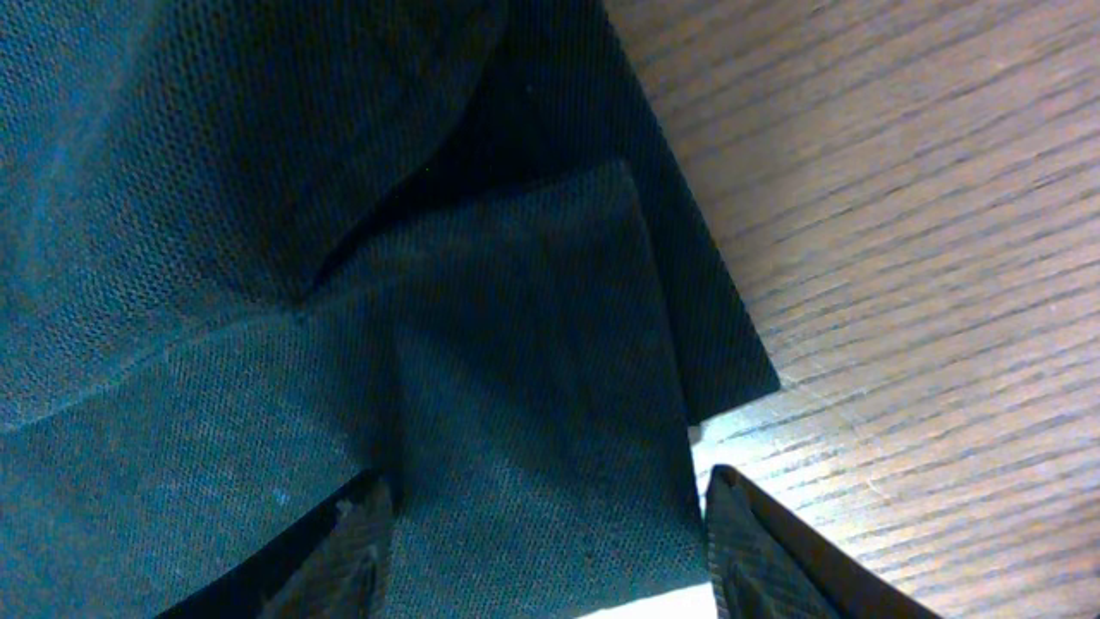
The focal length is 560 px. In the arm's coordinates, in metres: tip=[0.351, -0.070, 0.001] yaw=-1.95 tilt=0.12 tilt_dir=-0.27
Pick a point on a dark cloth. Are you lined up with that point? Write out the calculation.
Dark cloth: at (299, 318)
Where the gripper would land: (544, 498)
Gap right in the picture ≈ -0.041 m
Gap up in the picture ≈ 0.032 m
Picture right, in the arm's axes = (cos(yaw), sin(yaw)) = (cos(-1.95), sin(-1.95)) = (-0.370, -0.929)
Picture up, in the arm's axes = (-sin(yaw), cos(yaw)) = (0.929, -0.370)
Move = gap right * picture right + gap up * picture up = -0.041 * (-0.370, -0.929) + 0.032 * (0.929, -0.370) = (0.045, 0.026) m
Goal = tip + move = (0.351, -0.070) + (0.045, 0.026) = (0.396, -0.044) m
Distance to move = sqrt(0.045^2 + 0.026^2) = 0.052 m
Lined up (within 0.02 m)? 0.052 >= 0.02, so no
